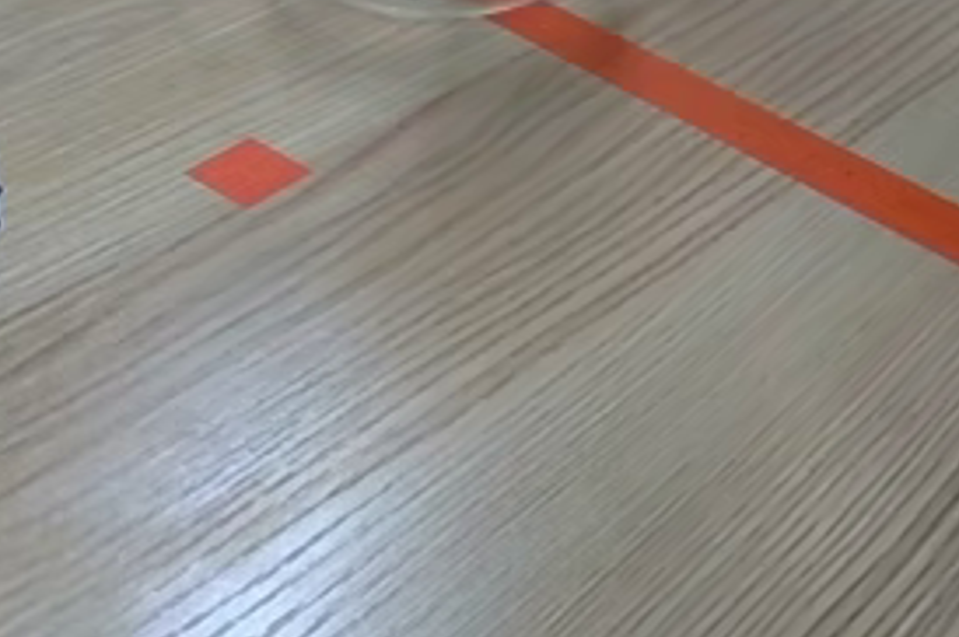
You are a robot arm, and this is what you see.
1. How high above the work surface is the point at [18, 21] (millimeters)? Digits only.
0
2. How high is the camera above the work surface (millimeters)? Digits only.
183
